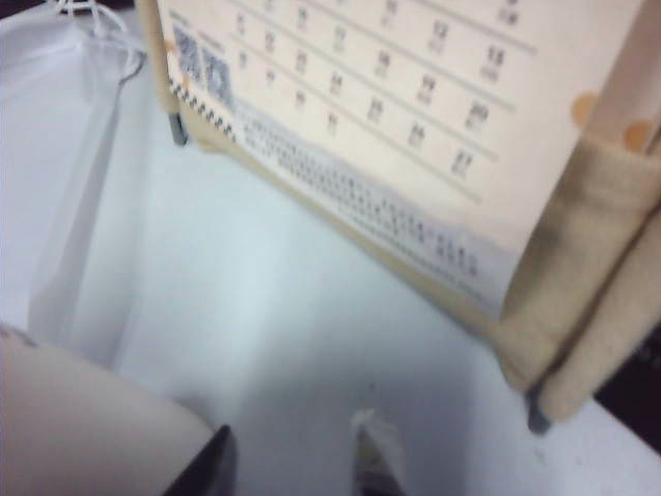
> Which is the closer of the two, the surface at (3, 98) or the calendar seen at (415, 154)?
the calendar seen at (415, 154)
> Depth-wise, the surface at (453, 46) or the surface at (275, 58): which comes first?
the surface at (453, 46)
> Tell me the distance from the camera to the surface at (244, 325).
17.0 centimeters
